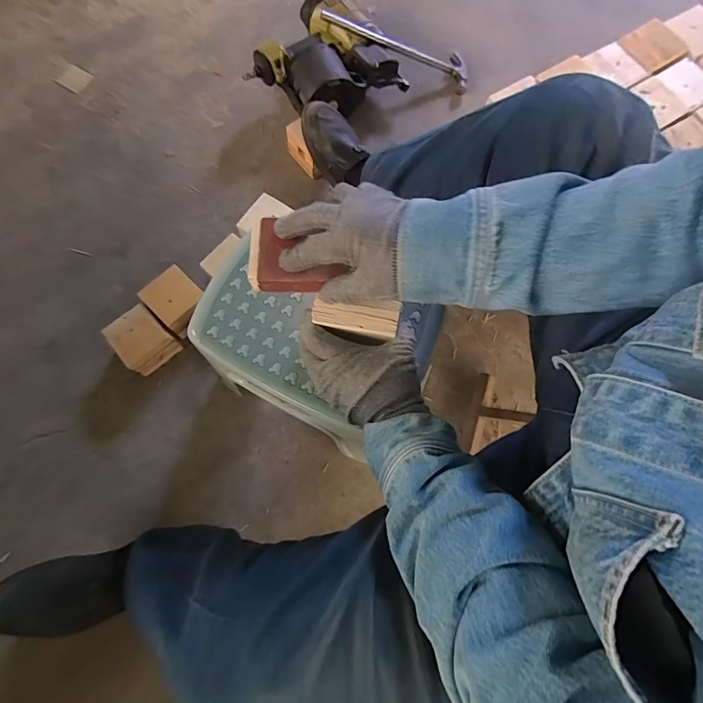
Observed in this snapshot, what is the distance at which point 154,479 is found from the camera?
2.523ft

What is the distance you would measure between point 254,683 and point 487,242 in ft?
1.204

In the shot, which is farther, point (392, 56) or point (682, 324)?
point (392, 56)

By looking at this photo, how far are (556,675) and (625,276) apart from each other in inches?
10.38

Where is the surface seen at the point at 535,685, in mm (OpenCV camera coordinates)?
(96, 174, 211)

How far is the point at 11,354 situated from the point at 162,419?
1.163 ft

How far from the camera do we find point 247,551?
1.475 ft

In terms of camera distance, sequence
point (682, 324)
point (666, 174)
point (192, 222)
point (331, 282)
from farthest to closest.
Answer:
point (192, 222) → point (331, 282) → point (666, 174) → point (682, 324)

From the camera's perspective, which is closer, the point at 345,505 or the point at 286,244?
the point at 286,244

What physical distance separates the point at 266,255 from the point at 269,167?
63.9 cm

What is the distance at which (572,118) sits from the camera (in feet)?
1.434

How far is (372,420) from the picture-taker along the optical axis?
404mm

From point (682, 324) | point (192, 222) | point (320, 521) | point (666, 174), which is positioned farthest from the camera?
point (192, 222)

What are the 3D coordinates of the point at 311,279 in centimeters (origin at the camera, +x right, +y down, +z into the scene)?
(-4.1, -7.3, 40.9)

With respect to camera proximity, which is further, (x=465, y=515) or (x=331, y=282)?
(x=331, y=282)

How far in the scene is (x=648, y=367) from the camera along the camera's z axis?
10.30 inches

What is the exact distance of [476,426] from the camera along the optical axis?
767 mm

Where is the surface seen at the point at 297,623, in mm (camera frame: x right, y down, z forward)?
(-40, 203, 300)

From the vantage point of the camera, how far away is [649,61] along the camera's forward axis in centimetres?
72.1

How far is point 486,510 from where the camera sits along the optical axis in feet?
1.026

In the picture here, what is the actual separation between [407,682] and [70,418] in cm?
79.9

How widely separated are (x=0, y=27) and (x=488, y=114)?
1.329 metres

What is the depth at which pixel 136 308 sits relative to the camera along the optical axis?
767 mm
